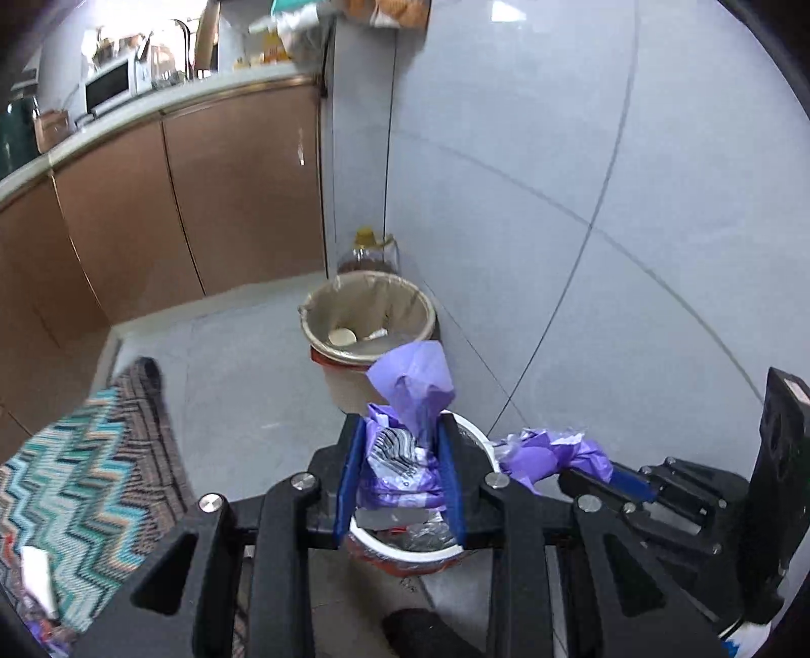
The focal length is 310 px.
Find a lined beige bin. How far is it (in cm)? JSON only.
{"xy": [364, 302], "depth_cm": 75.1}
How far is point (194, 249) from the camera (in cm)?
79.4
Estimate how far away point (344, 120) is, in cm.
58.3
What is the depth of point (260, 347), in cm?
89.5
